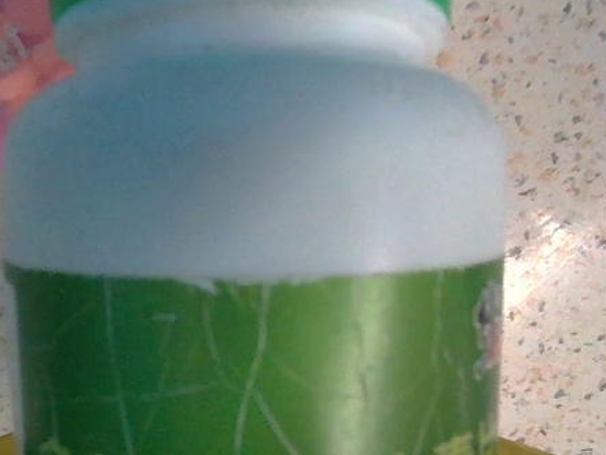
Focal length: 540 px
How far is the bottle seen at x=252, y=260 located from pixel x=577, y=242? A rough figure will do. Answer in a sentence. The bottle seen at x=252, y=260 and pixel x=577, y=242 sit about 12 centimetres from each other.
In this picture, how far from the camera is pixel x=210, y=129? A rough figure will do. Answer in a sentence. Pixel x=210, y=129 appears at a camera distance of 4 centimetres.
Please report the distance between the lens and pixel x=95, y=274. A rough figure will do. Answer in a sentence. Looking through the camera, pixel x=95, y=274 is about 4 centimetres away.
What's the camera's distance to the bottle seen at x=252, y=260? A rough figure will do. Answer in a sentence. The depth of the bottle seen at x=252, y=260 is 4 centimetres.
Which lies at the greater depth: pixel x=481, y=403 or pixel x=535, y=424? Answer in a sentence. Looking at pixel x=481, y=403 and pixel x=535, y=424, the one further back is pixel x=535, y=424.
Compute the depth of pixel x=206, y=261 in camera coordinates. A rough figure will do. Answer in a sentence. Pixel x=206, y=261 has a depth from the camera of 4 centimetres.
